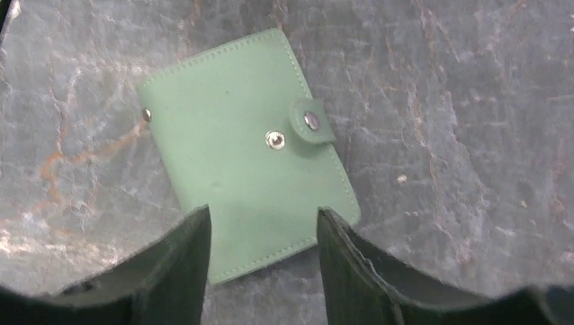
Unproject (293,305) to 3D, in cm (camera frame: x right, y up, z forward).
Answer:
(0.3, -7.3, 20.0)

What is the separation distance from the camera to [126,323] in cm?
5.9

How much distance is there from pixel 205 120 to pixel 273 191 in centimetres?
4.6

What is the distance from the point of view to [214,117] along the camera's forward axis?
181 mm

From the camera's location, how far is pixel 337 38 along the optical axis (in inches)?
8.56

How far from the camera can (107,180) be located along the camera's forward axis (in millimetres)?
189

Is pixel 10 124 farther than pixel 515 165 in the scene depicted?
No

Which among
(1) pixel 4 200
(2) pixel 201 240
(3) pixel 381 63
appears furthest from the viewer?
(3) pixel 381 63

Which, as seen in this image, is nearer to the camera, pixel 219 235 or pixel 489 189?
pixel 219 235

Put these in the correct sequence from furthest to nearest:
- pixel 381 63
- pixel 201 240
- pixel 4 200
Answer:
pixel 381 63, pixel 4 200, pixel 201 240

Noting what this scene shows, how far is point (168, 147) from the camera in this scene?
0.18 metres

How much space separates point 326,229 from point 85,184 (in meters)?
0.13

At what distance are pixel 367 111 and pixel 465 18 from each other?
8.4cm

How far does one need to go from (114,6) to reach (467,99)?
20.1cm

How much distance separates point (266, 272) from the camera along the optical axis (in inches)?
7.82

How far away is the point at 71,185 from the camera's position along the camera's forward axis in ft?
0.61

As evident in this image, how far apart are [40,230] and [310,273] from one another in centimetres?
13.6

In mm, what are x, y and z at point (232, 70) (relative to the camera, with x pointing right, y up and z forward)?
(-26, 44, 183)

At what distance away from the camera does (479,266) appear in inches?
8.67

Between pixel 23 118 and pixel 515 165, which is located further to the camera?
pixel 515 165

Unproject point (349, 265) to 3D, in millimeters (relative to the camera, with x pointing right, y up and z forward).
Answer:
(13, -22, 84)

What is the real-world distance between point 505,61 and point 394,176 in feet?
0.32

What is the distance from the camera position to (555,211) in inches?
9.13
